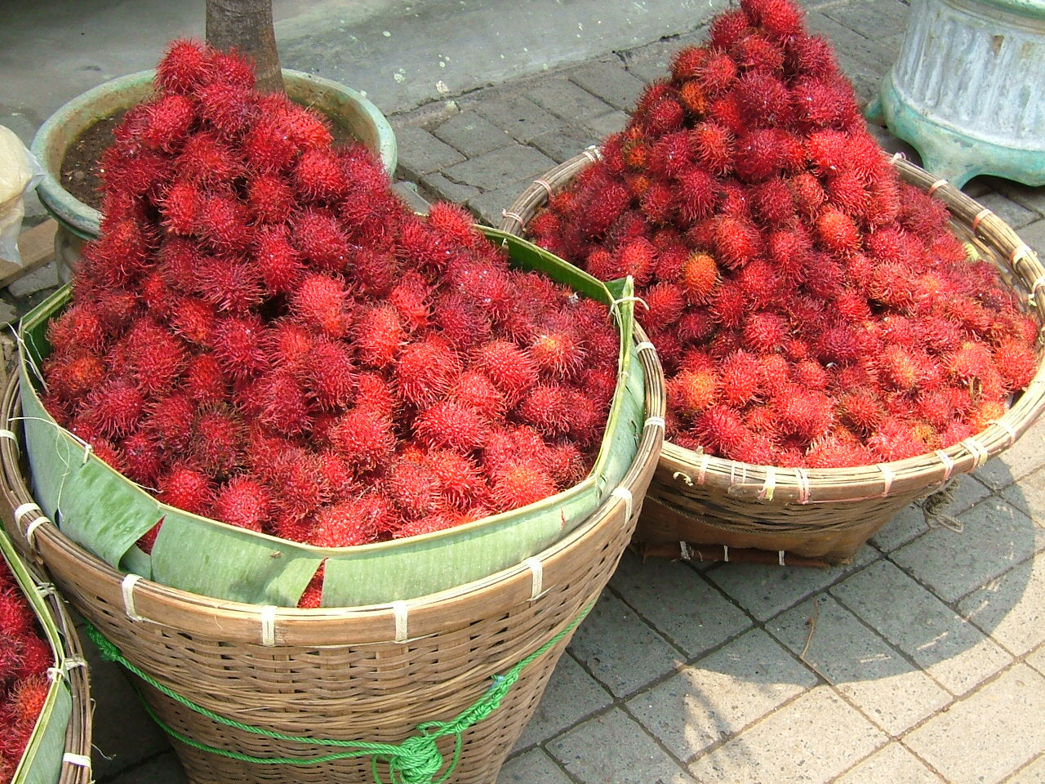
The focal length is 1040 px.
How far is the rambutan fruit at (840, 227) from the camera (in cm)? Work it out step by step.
Endpoints: (837, 209), (837, 253)
Physical span ≈ 9.8 cm
Span in pixels = 253 - 209 = 44 px
Depth = focal length · physical span / span in pixels = 1040 · 9.8 / 44 = 231.6 cm
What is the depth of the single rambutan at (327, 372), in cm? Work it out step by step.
Endpoints: (315, 339), (345, 407)
Physical span ≈ 11.9 cm
Span in pixels = √((345 - 315)² + (407 - 339)²) = 74 px
Depth = focal length · physical span / span in pixels = 1040 · 11.9 / 74 = 167.2 cm
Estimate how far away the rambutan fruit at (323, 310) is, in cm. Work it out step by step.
Endpoints: (328, 275), (328, 337)
Physical span ≈ 10.0 cm
Span in pixels = 337 - 275 = 62 px
Depth = focal length · physical span / span in pixels = 1040 · 10.0 / 62 = 167.7 cm
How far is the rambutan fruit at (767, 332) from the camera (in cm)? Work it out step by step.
Endpoints: (743, 332), (786, 332)
Physical span ≈ 9.2 cm
Span in pixels = 786 - 743 = 43 px
Depth = focal length · physical span / span in pixels = 1040 · 9.2 / 43 = 222.5 cm
